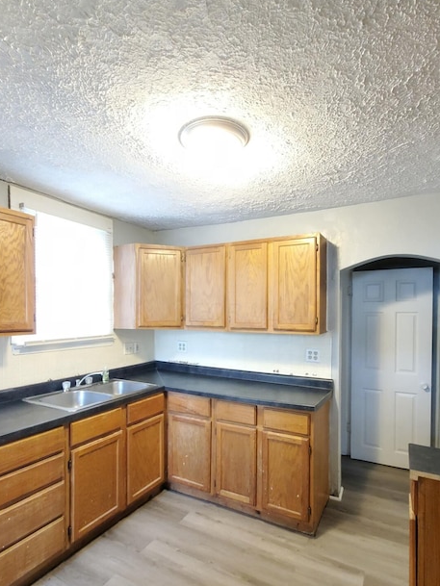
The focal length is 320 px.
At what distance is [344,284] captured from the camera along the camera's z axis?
322 cm

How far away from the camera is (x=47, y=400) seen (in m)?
2.43

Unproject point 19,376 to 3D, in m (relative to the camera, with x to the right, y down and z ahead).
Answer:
(-1.46, 0.62, 2.38)

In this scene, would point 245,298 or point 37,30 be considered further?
point 245,298

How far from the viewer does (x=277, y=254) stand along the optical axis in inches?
104

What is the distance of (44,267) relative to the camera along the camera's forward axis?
260 cm

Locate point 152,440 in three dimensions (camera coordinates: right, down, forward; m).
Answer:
(-0.56, 1.26, 2.67)

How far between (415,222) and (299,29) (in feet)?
6.35

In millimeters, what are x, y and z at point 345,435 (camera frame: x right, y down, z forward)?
(1414, 1612, 3447)

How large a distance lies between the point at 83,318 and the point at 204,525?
1954 millimetres

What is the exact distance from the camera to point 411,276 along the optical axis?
315cm

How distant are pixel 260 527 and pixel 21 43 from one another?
2963 mm

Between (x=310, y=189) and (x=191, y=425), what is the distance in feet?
6.99

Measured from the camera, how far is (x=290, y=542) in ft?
6.88

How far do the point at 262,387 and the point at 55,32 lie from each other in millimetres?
2546

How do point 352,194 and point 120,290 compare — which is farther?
point 120,290

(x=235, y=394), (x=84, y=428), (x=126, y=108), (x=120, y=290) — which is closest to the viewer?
(x=126, y=108)

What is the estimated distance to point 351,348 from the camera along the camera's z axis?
3.46 metres

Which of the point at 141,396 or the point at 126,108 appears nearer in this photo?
the point at 126,108

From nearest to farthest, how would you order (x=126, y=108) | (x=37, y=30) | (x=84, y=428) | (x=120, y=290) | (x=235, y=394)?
1. (x=37, y=30)
2. (x=126, y=108)
3. (x=84, y=428)
4. (x=235, y=394)
5. (x=120, y=290)

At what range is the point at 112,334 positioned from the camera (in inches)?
124

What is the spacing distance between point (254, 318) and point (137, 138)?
5.25 ft

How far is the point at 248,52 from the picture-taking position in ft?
3.78
